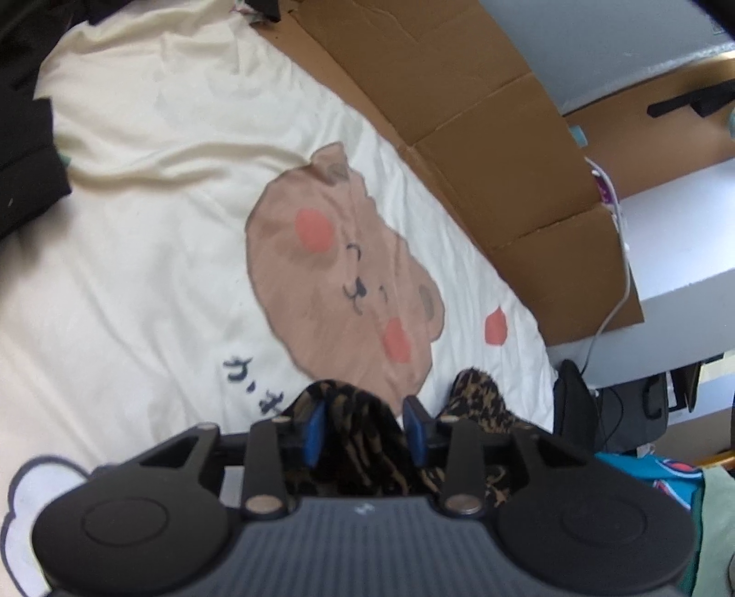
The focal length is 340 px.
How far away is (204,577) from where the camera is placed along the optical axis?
0.121ft

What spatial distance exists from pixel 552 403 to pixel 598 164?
1.774 ft

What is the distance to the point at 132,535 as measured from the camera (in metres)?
0.04

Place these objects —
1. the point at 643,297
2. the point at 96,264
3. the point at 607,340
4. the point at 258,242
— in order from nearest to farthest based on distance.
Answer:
1. the point at 96,264
2. the point at 258,242
3. the point at 643,297
4. the point at 607,340

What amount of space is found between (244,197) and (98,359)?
134 millimetres

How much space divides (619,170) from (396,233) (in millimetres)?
655

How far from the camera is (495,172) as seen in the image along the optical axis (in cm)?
42.5

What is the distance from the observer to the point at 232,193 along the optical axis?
7.62 inches

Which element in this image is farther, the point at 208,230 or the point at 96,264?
the point at 208,230

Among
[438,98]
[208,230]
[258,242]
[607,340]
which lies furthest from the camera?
[607,340]

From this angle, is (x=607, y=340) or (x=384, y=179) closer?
(x=384, y=179)

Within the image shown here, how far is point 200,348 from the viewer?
0.541 feet

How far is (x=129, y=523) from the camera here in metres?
0.04

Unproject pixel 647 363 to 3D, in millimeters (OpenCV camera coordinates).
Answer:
(588, 84, 517)

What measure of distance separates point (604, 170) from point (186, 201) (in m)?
0.81

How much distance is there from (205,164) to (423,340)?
22.5cm

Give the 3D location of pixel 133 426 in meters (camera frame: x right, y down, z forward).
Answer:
(-0.108, 0.048, 0.126)

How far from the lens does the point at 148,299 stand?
149mm

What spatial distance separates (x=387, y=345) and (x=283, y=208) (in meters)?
0.13

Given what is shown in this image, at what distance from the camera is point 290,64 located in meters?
0.27

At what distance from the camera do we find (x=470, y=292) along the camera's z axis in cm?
40.2

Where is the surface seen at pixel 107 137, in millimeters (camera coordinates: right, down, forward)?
(-150, -109, 132)

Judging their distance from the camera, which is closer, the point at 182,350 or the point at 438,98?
the point at 182,350
